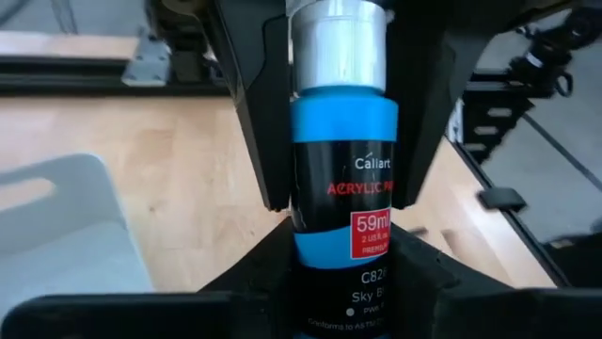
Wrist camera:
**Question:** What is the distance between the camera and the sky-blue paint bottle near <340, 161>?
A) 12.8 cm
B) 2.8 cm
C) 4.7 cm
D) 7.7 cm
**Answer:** D) 7.7 cm

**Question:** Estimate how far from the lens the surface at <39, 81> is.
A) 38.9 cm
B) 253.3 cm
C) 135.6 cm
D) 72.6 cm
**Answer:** A) 38.9 cm

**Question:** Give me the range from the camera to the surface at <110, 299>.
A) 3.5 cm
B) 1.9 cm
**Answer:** A) 3.5 cm

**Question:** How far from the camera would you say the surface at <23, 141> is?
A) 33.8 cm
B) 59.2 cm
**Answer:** A) 33.8 cm

